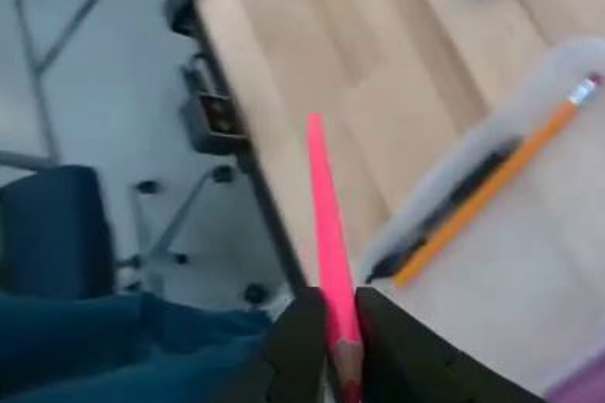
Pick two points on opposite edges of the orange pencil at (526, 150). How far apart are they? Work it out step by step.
Real size ≈ 17.6 cm
Endpoints: (396, 285), (599, 77)
Size in the image = √((599 − 396)² + (285 − 77)²) = 291 px
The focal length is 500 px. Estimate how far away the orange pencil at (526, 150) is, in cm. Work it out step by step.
Distance = focal length × real size / size in the image = 500 × 17.6 / 291 = 30.2 cm
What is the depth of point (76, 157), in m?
2.184
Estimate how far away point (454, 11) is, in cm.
33.5
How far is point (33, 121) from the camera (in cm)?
243.4
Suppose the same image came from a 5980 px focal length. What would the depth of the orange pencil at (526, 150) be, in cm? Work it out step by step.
Distance = focal length × real size / size in the image = 5980 × 17.6 / 291 = 361.7 cm
